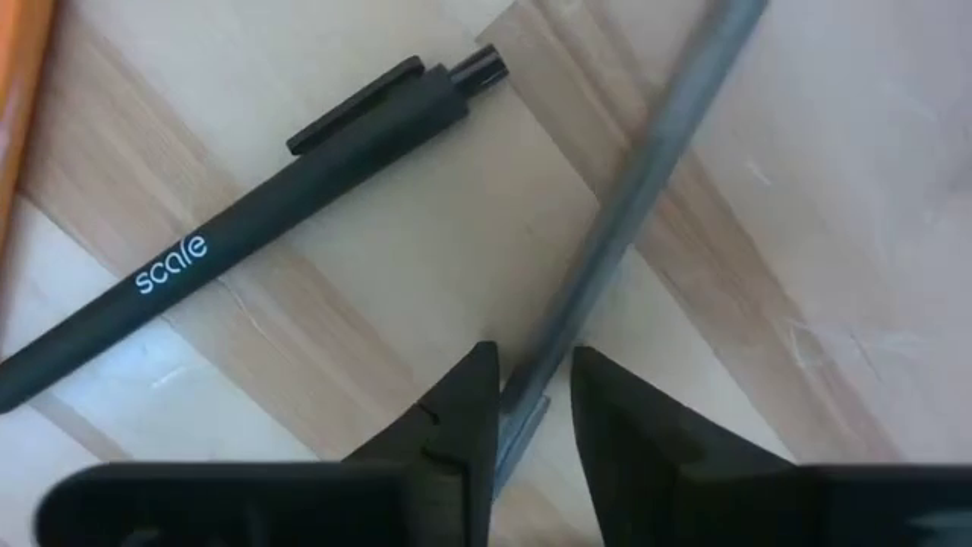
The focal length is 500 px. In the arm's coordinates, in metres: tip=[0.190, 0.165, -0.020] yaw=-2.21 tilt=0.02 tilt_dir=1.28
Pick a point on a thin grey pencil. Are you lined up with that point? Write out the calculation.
Thin grey pencil: pixel (646, 167)
Going straight down, the gripper lands at: (535, 359)
Offset right in the image ≈ 0.018 m
Offset up in the image ≈ 0.042 m
Image right, in the arm's axes = (cos(yaw), sin(yaw)) = (cos(-2.21), sin(-2.21)) = (-0.597, -0.803)
Image up, in the arm's axes = (-sin(yaw), cos(yaw)) = (0.803, -0.597)
Move = offset right × image right + offset up × image up = 0.018 × (-0.597, -0.803) + 0.042 × (0.803, -0.597) = (0.023, -0.040) m
New position = tip + move = (0.190, 0.165) + (0.023, -0.040) = (0.213, 0.125) m
Distance to move = √(0.023² + (-0.040)²) = 0.046 m
Lined up (within 0.02 m)? 0.046 ≥ 0.02, so no
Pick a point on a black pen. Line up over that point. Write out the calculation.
Black pen: pixel (228, 249)
Going straight down, the gripper lands at: (535, 359)
Offset right in the image ≈ -0.058 m
Offset up in the image ≈ 0.028 m
Image right, in the arm's axes = (cos(yaw), sin(yaw)) = (cos(-2.21), sin(-2.21)) = (-0.597, -0.803)
Image up, in the arm's axes = (-sin(yaw), cos(yaw)) = (0.803, -0.597)
Move = offset right × image right + offset up × image up = -0.058 × (-0.597, -0.803) + 0.028 × (0.803, -0.597) = (0.057, 0.030) m
New position = tip + move = (0.190, 0.165) + (0.057, 0.030) = (0.247, 0.195) m
Distance to move = √(0.057² + 0.030²) = 0.064 m
Lined up before the move (within 0.02 m)? 0.064 ≥ 0.02, so no
